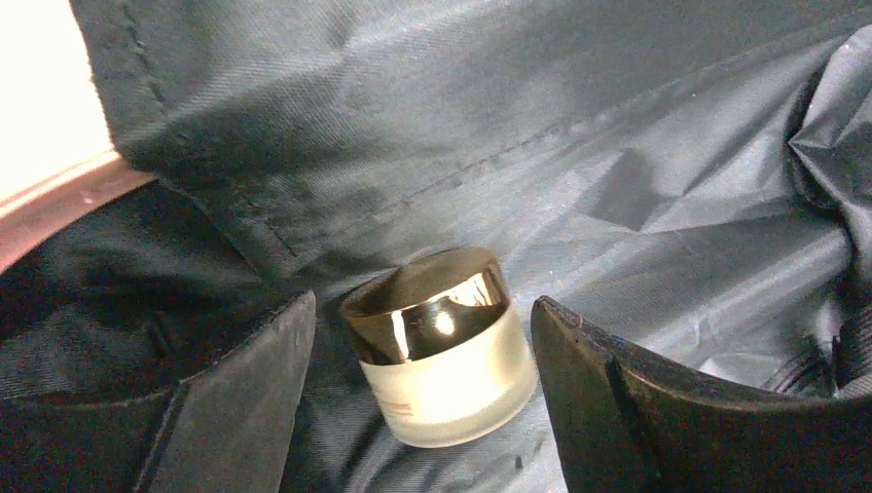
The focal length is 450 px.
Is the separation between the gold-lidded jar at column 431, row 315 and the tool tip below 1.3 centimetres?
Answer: No.
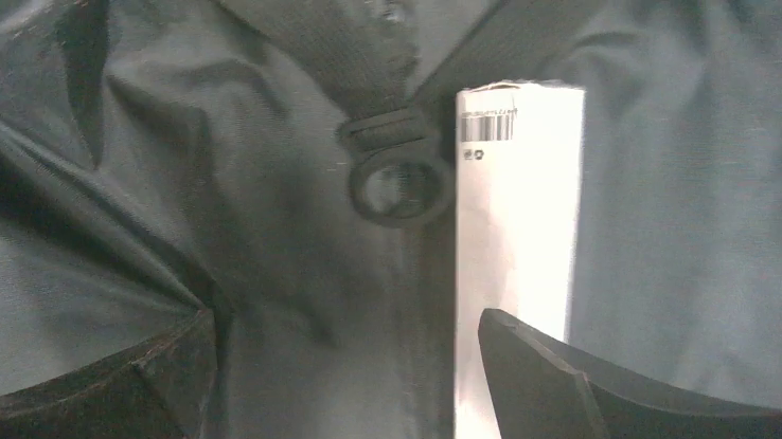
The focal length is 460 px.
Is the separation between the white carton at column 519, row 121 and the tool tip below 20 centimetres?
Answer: Yes.
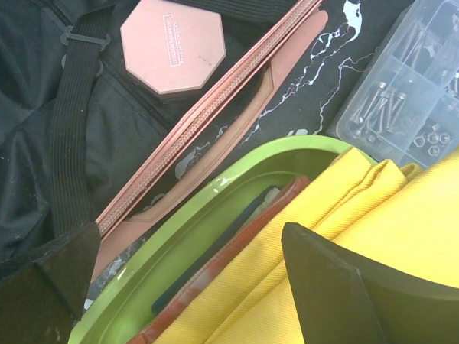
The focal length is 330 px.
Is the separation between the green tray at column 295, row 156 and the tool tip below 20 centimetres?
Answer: Yes.
